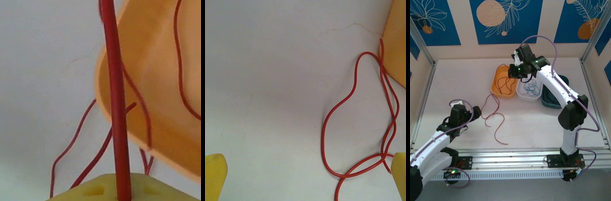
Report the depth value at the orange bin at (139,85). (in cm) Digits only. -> 33.1
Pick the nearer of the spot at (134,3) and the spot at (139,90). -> spot at (134,3)
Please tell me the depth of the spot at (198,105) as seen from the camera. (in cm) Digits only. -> 30.3
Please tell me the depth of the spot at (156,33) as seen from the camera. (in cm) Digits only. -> 31.8
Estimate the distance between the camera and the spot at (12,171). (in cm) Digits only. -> 42.9
